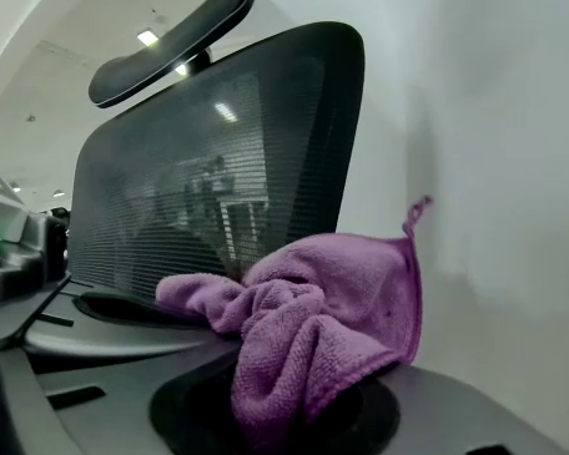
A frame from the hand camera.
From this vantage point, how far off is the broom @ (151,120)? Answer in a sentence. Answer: This image doesn't seem to have a broom in it.
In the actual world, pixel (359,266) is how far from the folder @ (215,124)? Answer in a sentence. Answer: I'd need a view that shows the folder, and this one doesn't.
distance from camera to pixel (353,292)? Answer in a sentence. Answer: Pixel (353,292) lies at roughly 92 millimetres from the camera.
Does pixel (326,368) lie beyond 80 millimetres of the camera? Answer: no
Camera-to-cloth @ (317,311) range? Answer in a sentence. Answer: In this image, the depth of the cloth @ (317,311) is roughly 81 millimetres.
